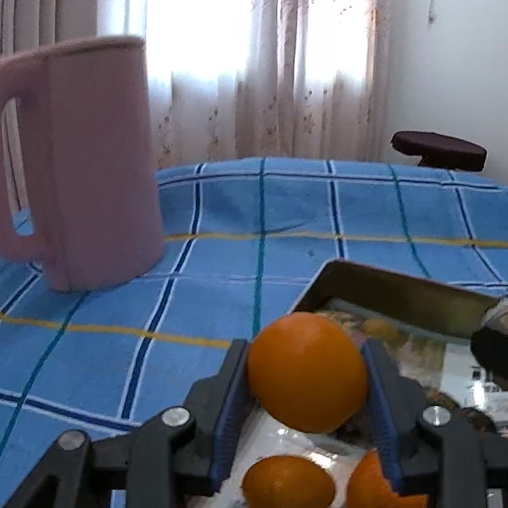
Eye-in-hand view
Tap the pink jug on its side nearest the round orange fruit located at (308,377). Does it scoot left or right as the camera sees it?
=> left
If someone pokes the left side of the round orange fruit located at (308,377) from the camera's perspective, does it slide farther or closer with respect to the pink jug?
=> farther
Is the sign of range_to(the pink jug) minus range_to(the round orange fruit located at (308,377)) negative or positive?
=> positive
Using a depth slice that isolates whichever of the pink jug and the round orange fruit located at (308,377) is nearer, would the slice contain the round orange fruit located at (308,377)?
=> yes
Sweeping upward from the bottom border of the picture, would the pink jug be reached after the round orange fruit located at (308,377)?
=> yes
